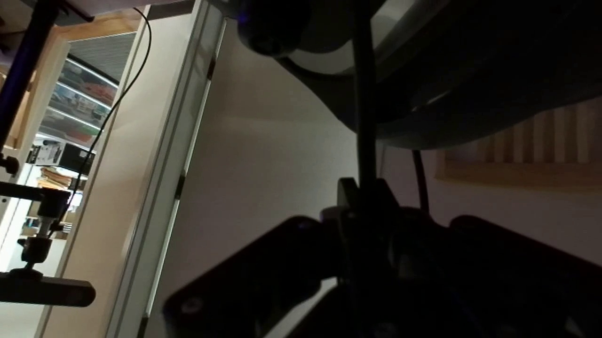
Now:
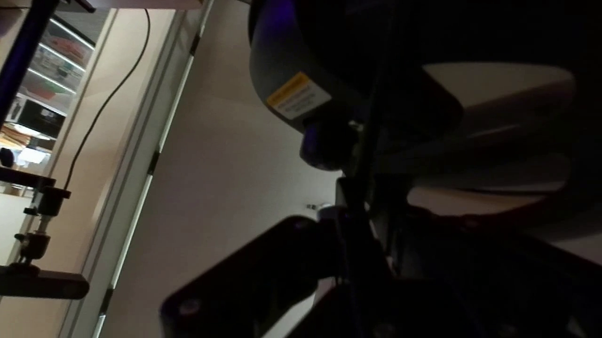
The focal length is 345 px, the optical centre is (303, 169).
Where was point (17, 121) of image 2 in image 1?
[58, 164]
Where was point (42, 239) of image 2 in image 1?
[43, 242]
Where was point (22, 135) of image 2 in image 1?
[64, 177]
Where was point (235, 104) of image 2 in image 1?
[255, 122]
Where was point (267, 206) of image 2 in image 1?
hidden
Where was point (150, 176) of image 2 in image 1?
[177, 201]
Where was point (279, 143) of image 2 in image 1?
[301, 155]
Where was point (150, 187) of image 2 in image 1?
[178, 213]
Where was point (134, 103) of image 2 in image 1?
[157, 130]
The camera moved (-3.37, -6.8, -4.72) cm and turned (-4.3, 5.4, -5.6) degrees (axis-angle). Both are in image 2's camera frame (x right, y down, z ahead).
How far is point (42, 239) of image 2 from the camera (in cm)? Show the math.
In image 1: (43, 242)
Lens distortion: small
Corrected for the turn = (43, 242) rotated by (4.3, -5.4, 5.6) degrees = (-14, 191)
Disparity in x = -14 - 42 = -56 px
Pixels from centre = -14 - 303 = -317 px
Depth = (focal length · move right - pixels from centre · move ahead) / disparity = (345 · (-3.37) - (-317) · (-4.72)) / (-56) = (-1162.65 - 1496.24) / (-56) = -2658.89 / (-56) = 47.5 cm
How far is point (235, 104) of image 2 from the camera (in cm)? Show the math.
In image 1: (255, 122)
Lens distortion: small
Corrected for the turn = (255, 122) rotated by (4.3, -5.4, 5.6) degrees = (227, 88)
Disparity in y = 88 - 104 = -16 px
Pixels from centre = 88 - 169 = -81 px
Depth = (focal length · move down - pixels from centre · move ahead) / disparity = (345 · (-6.8) - (-81) · (-4.72)) / (-16) = (-2346 - 382.32) / (-16) = -2728.32 / (-16) = 170.5 cm
